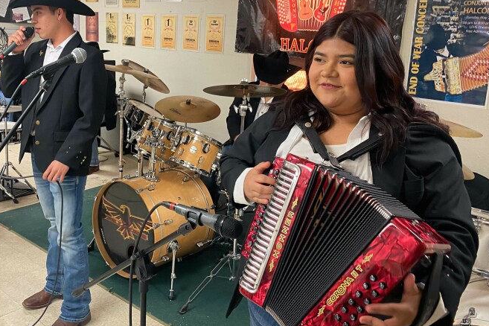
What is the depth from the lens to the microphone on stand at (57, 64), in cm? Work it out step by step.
Edge pixels: (25, 79), (83, 48)
Actual size across the view ≈ 23.3 cm
Size in the image = √((83 − 25)² + (79 − 48)²) = 66 px
Focal length ≈ 490 px
Distance from the camera = focal length × actual size ÷ size in the image = 490 × 23.3 ÷ 66 = 173.0 cm
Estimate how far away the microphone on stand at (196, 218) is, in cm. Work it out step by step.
Edge pixels: (159, 202), (241, 232)
Actual size across the view ≈ 20.2 cm
Size in the image = √((241 − 159)² + (232 − 202)²) = 87 px
Distance from the camera = focal length × actual size ÷ size in the image = 490 × 20.2 ÷ 87 = 113.8 cm
